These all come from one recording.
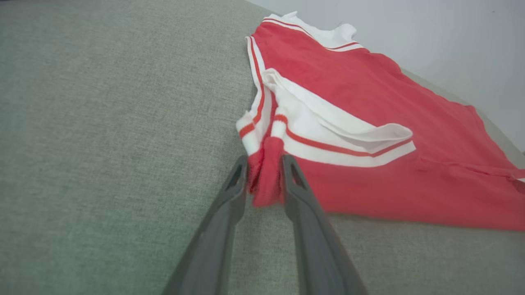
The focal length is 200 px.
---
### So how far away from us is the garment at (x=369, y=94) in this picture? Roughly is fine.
23 cm.

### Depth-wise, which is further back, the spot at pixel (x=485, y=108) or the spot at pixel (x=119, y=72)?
The spot at pixel (x=485, y=108).

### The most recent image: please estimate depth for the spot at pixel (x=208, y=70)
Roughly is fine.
17 cm.

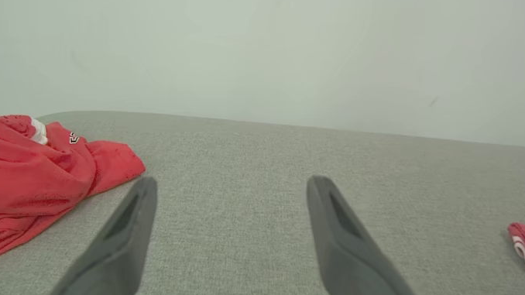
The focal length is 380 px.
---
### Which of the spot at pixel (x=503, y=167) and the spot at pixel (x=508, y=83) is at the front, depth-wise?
The spot at pixel (x=503, y=167).

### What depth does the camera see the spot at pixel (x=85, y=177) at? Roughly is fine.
28 cm.

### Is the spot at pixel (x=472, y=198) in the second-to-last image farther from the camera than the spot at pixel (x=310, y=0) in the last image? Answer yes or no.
No.

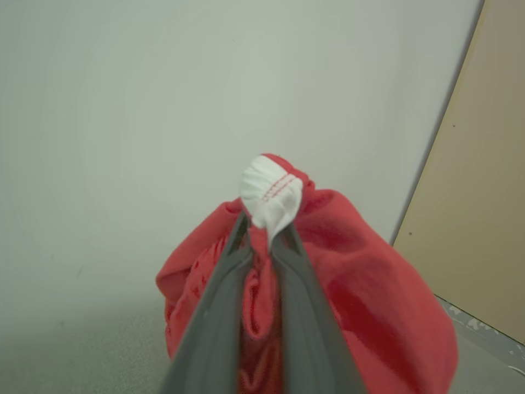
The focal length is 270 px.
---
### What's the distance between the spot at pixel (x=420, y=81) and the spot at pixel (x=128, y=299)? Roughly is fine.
99 cm.

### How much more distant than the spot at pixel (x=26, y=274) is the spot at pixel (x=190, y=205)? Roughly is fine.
15 cm.

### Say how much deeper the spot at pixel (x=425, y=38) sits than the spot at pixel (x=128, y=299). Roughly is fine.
30 cm.

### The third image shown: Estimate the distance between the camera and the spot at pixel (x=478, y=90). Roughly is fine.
81 cm.

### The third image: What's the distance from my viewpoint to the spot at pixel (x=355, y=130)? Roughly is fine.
72 cm.

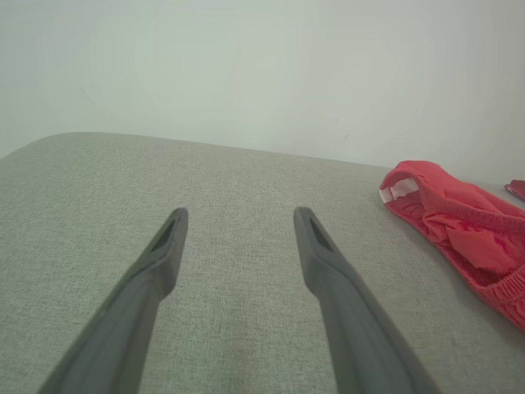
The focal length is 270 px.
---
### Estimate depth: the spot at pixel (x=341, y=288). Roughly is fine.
8 cm.

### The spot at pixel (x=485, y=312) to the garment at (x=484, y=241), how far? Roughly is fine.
6 cm.

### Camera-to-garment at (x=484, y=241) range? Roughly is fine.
24 cm.

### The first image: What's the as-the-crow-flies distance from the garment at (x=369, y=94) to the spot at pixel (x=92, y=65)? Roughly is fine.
27 cm.

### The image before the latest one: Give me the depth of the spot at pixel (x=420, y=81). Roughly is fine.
83 cm.

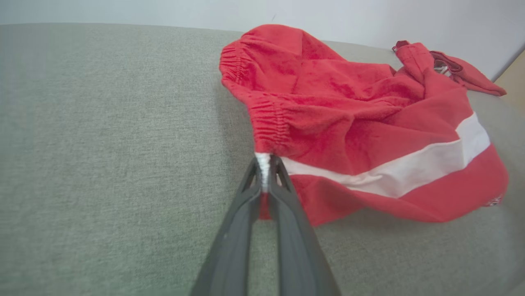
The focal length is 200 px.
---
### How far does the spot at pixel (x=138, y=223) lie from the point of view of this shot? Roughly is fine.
12 cm.

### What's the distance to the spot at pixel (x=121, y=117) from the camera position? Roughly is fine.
16 cm.

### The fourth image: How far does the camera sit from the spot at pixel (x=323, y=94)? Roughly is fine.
59 cm.

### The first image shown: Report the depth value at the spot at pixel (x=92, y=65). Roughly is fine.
14 cm.

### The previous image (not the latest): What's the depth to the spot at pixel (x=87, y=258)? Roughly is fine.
20 cm.

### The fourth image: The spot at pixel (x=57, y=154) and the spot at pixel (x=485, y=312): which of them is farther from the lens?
The spot at pixel (x=57, y=154).

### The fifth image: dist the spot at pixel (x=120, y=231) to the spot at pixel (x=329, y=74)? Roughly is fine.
24 cm.

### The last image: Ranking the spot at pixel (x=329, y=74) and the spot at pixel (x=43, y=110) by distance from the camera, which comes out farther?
The spot at pixel (x=329, y=74).

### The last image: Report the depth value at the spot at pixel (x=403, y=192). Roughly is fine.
15 cm.

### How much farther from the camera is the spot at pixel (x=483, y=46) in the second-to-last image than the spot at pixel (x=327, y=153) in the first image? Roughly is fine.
42 cm.

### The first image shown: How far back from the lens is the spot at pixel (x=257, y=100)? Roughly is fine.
16 cm.

